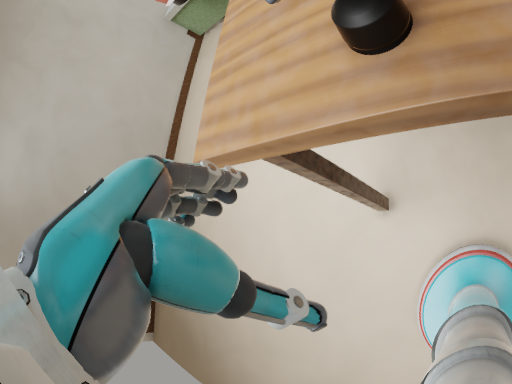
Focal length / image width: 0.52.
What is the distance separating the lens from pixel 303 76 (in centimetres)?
31.7

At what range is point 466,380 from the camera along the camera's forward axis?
5.40 inches

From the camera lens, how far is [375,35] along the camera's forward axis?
0.218 metres

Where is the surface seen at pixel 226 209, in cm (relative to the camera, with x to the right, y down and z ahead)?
(-19.1, 11.3, 171.1)

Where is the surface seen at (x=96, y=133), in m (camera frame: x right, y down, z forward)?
(-1.359, -0.498, 1.950)

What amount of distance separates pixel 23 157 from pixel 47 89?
0.601 metres

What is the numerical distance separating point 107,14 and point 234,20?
2.472 metres

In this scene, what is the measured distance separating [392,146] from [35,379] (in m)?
1.177

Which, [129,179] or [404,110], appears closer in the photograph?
[129,179]

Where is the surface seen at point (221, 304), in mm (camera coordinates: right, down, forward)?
(-9, 28, 62)

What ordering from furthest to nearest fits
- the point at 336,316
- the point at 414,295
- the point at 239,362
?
the point at 239,362 → the point at 336,316 → the point at 414,295

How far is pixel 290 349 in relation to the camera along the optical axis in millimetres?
1133

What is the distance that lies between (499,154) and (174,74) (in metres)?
2.763

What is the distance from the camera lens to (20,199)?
1467 millimetres

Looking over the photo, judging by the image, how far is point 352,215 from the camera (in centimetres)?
108.5

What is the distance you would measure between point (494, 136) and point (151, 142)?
2.488 meters

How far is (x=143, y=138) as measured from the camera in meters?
2.268

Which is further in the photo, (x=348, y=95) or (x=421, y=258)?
(x=421, y=258)

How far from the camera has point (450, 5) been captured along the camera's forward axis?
180mm

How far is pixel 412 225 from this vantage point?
2.908 ft

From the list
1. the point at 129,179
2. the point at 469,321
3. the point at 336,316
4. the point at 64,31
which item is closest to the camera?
the point at 129,179

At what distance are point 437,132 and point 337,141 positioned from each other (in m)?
0.851

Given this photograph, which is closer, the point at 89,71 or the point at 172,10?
the point at 89,71
